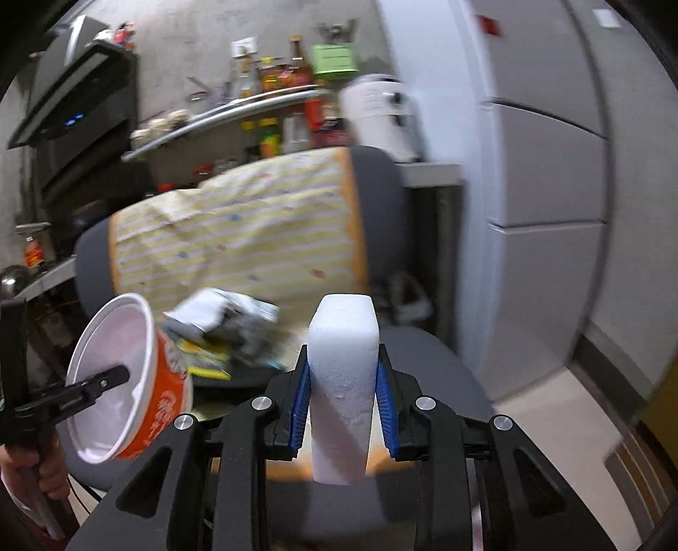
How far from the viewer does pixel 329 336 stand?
10.2 centimetres

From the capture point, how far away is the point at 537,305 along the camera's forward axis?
0.562 metres

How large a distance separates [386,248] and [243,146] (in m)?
0.707

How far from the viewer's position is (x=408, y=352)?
0.418 m

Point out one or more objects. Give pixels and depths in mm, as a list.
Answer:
- upright foam block (343, 373): 104 mm

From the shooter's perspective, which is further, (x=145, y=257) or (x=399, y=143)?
(x=399, y=143)

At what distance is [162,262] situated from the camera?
1.523ft

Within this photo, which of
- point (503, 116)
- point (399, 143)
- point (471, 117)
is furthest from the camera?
point (399, 143)

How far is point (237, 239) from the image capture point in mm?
460

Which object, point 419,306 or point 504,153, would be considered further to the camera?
point 419,306

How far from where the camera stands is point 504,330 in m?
0.580

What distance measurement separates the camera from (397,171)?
467mm

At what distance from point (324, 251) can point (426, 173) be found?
0.978 ft

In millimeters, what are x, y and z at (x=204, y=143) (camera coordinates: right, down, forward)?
(-519, -550, 781)

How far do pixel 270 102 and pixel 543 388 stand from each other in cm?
139.5

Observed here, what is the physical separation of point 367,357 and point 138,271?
1.971ft

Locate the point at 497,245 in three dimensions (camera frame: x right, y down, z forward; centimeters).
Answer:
(34.1, -9.5, 49.4)

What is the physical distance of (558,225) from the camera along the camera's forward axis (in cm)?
47.1
